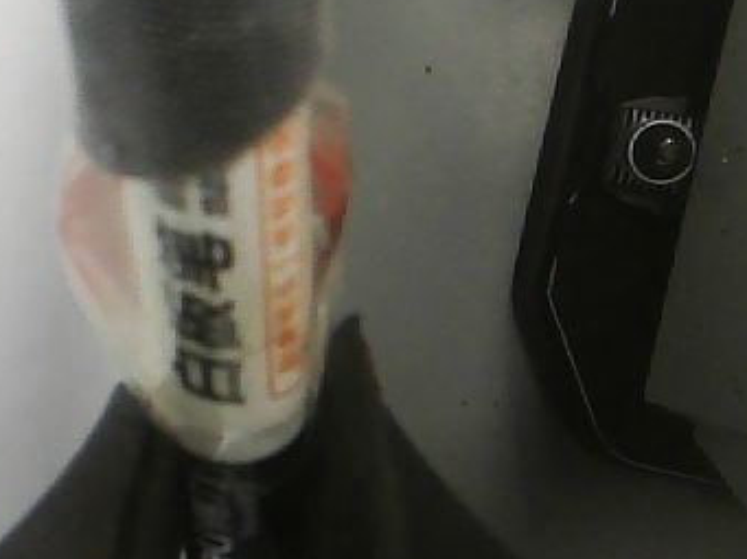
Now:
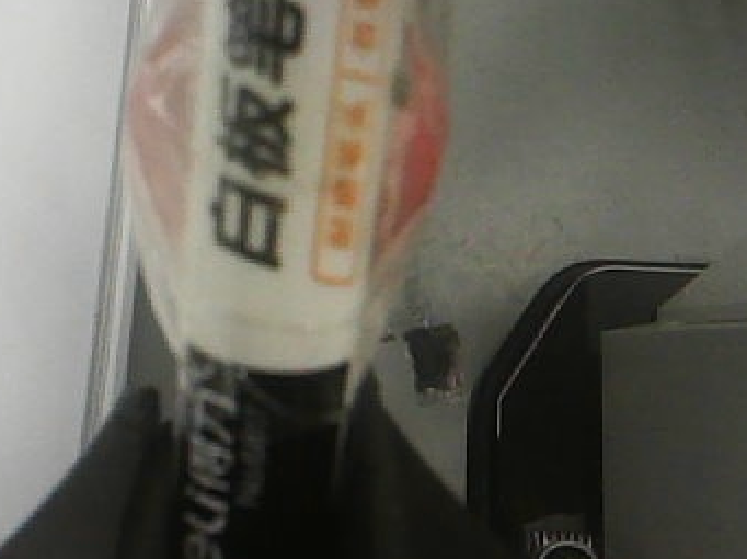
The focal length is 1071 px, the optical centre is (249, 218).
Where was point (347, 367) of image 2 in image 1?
moved
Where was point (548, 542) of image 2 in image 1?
[646, 119]
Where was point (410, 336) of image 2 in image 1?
out of view
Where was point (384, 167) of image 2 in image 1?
moved
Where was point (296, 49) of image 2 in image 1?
moved
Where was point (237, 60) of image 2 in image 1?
moved
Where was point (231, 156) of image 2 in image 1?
moved
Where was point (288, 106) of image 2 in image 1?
moved
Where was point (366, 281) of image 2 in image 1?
moved
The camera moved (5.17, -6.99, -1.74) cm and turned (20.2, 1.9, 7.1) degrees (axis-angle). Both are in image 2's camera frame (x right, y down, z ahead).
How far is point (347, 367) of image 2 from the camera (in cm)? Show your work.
In image 1: it moved, so can't triangulate
Depth by eye ≈ 9.6 cm
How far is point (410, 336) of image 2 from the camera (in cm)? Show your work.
In image 1: out of view, so can't triangulate
Depth by eye ≈ 105.3 cm
